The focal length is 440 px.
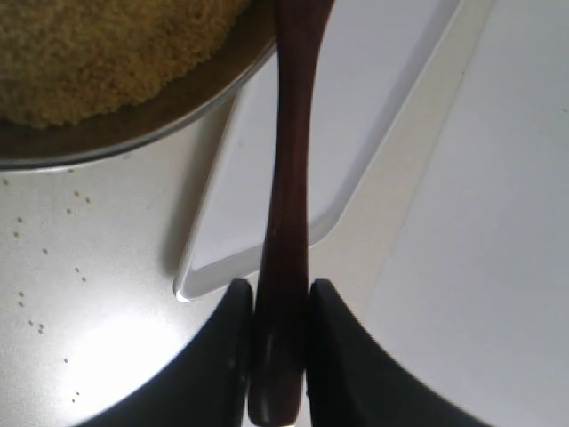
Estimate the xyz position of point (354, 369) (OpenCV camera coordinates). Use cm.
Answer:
(1.2, 3.0, 7.6)

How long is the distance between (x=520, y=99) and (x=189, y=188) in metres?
0.34

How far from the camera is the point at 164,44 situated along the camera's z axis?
117mm

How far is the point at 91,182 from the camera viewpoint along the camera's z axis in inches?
7.69

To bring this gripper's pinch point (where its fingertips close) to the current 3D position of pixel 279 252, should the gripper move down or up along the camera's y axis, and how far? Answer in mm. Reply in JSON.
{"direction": "up", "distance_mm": 18}

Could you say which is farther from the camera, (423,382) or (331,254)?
(423,382)

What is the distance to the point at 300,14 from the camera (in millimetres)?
102

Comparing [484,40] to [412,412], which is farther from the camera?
[484,40]

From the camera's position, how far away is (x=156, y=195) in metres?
0.23

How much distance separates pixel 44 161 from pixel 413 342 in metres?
0.79

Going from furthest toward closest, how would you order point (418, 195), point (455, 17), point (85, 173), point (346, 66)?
point (418, 195) → point (455, 17) → point (346, 66) → point (85, 173)

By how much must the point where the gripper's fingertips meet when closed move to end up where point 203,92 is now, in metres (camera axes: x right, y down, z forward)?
(-0.022, -0.061, 0.003)

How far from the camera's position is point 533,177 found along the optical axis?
452 millimetres

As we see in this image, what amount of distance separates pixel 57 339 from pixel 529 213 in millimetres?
458

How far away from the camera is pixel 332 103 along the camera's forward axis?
30.1 centimetres

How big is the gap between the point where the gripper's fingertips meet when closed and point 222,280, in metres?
0.22

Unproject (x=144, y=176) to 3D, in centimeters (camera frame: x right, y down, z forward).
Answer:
(-6.8, -0.9, 21.7)

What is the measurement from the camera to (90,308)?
0.25 meters

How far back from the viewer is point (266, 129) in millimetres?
264

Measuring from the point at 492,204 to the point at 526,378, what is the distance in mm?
275

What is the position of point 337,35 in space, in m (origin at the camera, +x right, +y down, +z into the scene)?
(0.032, -0.094, 0.259)

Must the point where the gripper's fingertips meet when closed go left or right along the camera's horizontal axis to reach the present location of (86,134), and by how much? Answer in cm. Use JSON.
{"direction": "left", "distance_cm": 4.7}

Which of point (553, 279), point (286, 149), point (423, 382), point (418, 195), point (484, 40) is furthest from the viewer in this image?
point (423, 382)

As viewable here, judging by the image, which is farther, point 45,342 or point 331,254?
point 331,254

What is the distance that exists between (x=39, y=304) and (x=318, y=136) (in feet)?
0.66

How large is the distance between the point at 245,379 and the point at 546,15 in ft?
1.33

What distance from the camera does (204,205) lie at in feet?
0.85
